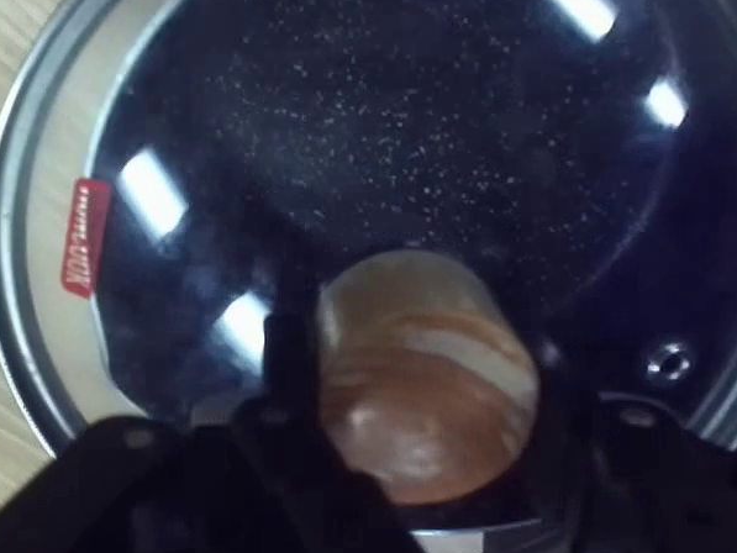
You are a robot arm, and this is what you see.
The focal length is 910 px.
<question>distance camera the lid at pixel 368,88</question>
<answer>17.8 centimetres</answer>
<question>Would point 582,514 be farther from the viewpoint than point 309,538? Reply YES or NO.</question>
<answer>YES</answer>
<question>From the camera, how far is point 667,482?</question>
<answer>10.9 centimetres</answer>
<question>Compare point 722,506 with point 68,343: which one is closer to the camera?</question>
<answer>point 722,506</answer>
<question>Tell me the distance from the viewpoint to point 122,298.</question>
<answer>18.1 centimetres</answer>
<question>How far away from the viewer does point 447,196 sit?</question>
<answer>18.7 centimetres</answer>
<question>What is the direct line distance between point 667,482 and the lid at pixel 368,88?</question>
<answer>9.7 centimetres</answer>
